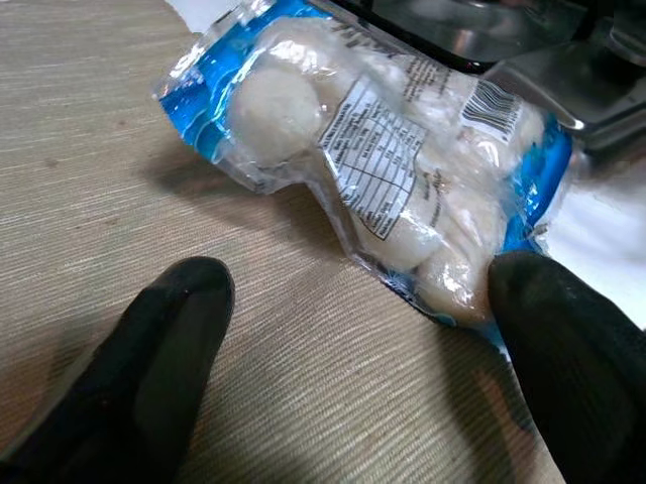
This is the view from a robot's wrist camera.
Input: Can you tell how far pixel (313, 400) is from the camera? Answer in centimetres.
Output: about 9.0cm
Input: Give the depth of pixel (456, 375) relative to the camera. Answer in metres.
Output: about 0.098m
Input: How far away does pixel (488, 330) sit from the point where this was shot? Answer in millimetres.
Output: about 100mm
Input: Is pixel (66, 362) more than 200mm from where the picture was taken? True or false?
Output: false
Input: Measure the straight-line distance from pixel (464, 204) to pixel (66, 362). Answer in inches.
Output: about 4.0in
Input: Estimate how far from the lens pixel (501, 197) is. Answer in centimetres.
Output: about 11.4cm
